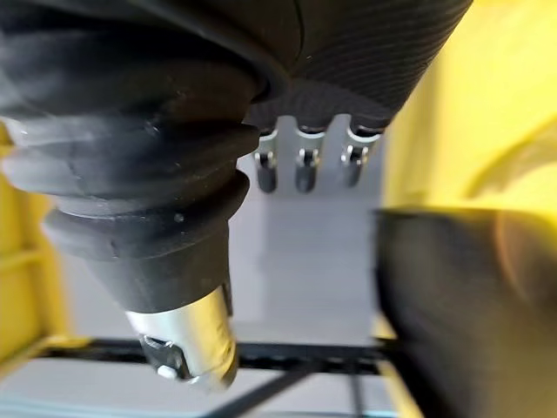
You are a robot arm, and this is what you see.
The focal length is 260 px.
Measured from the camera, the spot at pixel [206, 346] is 9 centimeters away.
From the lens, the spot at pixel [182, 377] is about 9 centimeters away.
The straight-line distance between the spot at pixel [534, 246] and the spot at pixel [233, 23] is 21 centimeters.
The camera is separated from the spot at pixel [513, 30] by 17 centimeters.
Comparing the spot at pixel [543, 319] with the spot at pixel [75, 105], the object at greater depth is the spot at pixel [543, 319].
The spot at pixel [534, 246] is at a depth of 16 centimeters.
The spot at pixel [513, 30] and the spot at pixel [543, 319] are 18 centimeters apart.
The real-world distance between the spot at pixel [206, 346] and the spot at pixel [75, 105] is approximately 8 centimeters.
